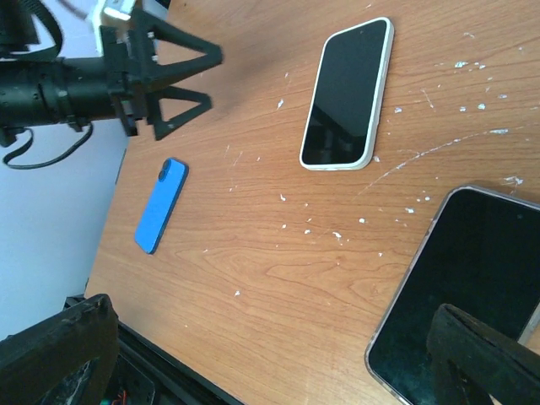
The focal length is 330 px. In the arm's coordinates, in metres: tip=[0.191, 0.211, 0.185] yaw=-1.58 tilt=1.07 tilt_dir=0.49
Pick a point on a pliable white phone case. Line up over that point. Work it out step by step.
Pliable white phone case: at (363, 162)
Where the gripper would land: (451, 326)
Offset right in the picture ~ -0.040 m
Offset up in the picture ~ 0.135 m
Picture right, in the arm's axes = (cos(yaw), sin(yaw)) = (cos(-1.58), sin(-1.58)) = (-0.009, -1.000)
Picture up, in the arm's axes = (-sin(yaw), cos(yaw)) = (1.000, -0.009)
Move = offset right * picture right + offset up * picture up = -0.040 * (-0.009, -1.000) + 0.135 * (1.000, -0.009) = (0.135, 0.039) m
Target = tip + move = (0.191, 0.211) + (0.135, 0.039) = (0.326, 0.250) m
Distance to move = sqrt(0.135**2 + 0.039**2) = 0.141 m
Lined up before the move (within 0.02 m)? 0.141 >= 0.02, so no
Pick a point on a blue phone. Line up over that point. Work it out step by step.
Blue phone: at (173, 173)
Where the gripper would land: (451, 326)
Offset right in the picture ~ -0.344 m
Offset up in the picture ~ 0.228 m
Picture right, in the arm's axes = (cos(yaw), sin(yaw)) = (cos(-1.58), sin(-1.58)) = (-0.009, -1.000)
Picture up, in the arm's axes = (-sin(yaw), cos(yaw)) = (1.000, -0.009)
Move = offset right * picture right + offset up * picture up = -0.344 * (-0.009, -1.000) + 0.228 * (1.000, -0.009) = (0.231, 0.342) m
Target = tip + move = (0.191, 0.211) + (0.231, 0.342) = (0.422, 0.553) m
Distance to move = sqrt(0.231**2 + 0.342**2) = 0.413 m
Lined up before the move (within 0.02 m)? 0.413 >= 0.02, so no
